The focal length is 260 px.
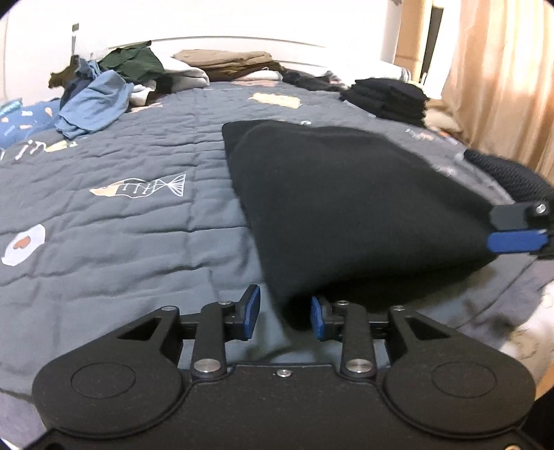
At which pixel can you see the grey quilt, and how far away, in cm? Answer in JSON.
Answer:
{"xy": [121, 225], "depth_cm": 23.0}

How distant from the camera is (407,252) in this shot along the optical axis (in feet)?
0.521

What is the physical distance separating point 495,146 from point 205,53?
182.2cm

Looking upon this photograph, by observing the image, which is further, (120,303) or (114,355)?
(120,303)

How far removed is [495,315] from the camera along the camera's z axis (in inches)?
7.72

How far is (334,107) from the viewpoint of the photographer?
88.7 centimetres

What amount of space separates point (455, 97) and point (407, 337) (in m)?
1.803

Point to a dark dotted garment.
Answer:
(509, 172)

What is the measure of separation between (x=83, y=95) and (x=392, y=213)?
82.7 cm

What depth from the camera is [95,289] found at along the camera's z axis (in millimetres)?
166

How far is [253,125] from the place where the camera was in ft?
1.199

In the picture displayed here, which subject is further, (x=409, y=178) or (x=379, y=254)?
(x=409, y=178)

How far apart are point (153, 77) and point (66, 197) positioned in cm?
78.8

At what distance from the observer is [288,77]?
4.412 feet

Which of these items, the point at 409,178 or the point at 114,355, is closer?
the point at 114,355

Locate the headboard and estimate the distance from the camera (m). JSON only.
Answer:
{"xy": [231, 24], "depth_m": 1.295}

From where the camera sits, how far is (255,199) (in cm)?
23.1

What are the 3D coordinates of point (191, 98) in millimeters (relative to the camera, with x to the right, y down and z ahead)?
(-334, -470, 807)

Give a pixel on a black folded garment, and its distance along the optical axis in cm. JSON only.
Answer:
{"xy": [346, 207], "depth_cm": 18.1}

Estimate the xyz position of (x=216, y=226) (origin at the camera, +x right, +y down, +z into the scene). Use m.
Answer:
(-0.069, -0.002, 0.257)

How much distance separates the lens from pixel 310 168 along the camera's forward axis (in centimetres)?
22.5
